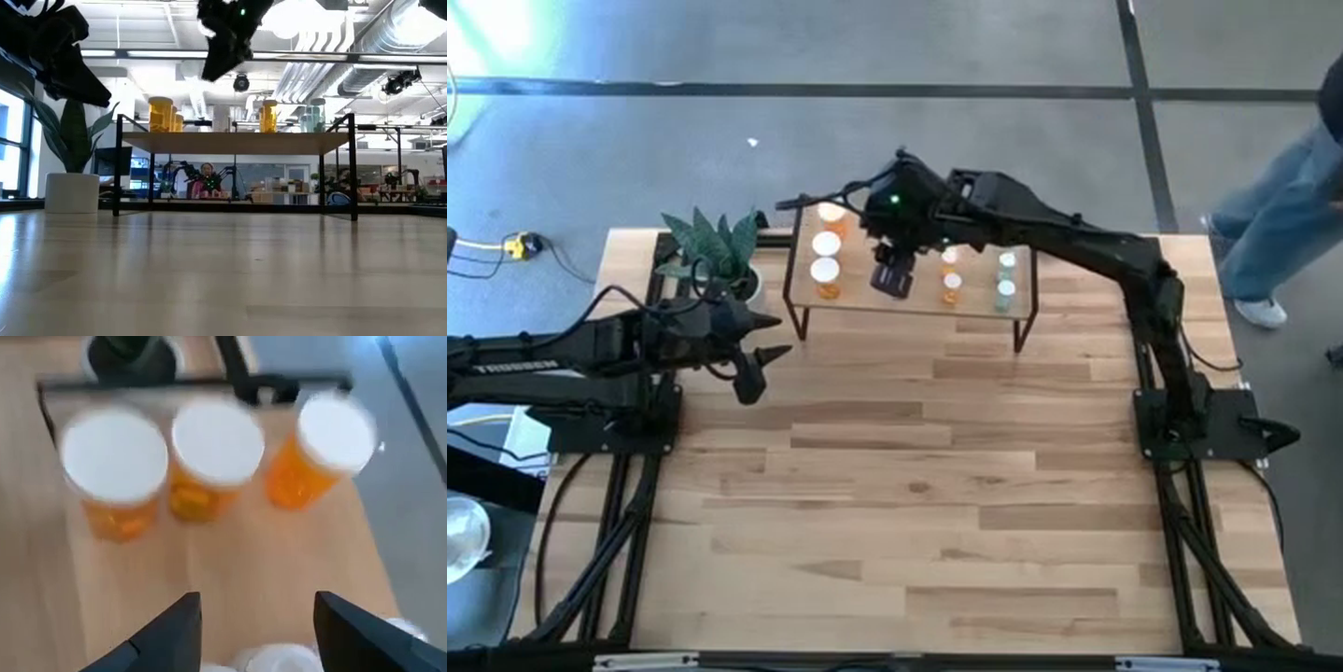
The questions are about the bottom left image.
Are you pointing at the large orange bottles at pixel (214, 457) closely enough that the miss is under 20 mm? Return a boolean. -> False
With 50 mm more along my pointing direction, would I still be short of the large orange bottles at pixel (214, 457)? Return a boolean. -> True
